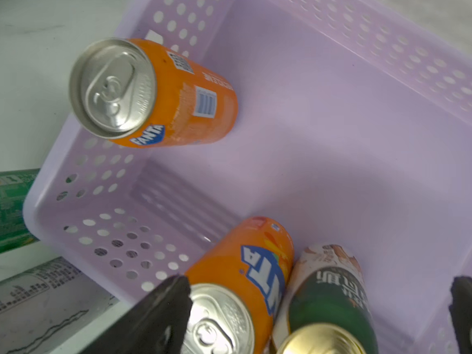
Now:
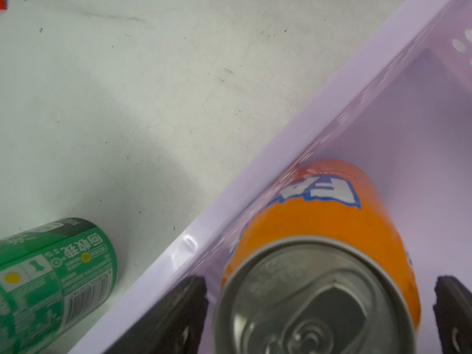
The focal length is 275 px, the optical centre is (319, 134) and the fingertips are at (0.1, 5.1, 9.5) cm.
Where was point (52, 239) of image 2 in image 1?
[21, 171]
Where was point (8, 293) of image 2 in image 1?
out of view
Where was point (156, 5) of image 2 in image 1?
[70, 13]
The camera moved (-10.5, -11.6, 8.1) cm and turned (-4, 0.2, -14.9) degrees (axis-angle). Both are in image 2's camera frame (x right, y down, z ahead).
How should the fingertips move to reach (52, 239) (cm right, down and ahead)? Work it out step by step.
Same point in image 1: (21, 171)
Lens distortion: small
With the camera's turn undone = (21, 171) rotated by (4, -0.2, 14.9) degrees = (21, 74)
Shift in y = 74 - 239 = -165 px
Pixels from centre = 74 - 134 = -60 px
Depth = (focal length · move down - pixels from centre · move ahead) / shift = (275 · (-11.6) - (-60) · 8.1) / (-165) = (-3190 - (-486)) / (-165) = -2704 / (-165) = 16.4 cm
Right of the camera ≈ -16.0 cm
Down from the camera ≈ 5.9 cm
Offset = (right, down, depth) - fingertips = (-16.0, 5.9, 16.4) - (0.1, 5.1, 9.5) = (-16.1, 0.8, 6.9) cm
Would the fingertips close on that exact spot? no
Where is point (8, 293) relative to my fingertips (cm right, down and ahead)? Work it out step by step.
Same point in image 1: out of view, so can't triangulate
Estimated depth ≈ 13.3 cm
Right of the camera ≈ -15.1 cm
Down from the camera ≈ 7.2 cm
Offset = (right, down, depth) - fingertips = (-15.1, 7.2, 13.3) - (0.1, 5.1, 9.5) = (-15.2, 2.1, 3.8) cm
Would the fingertips close on that exact spot? no
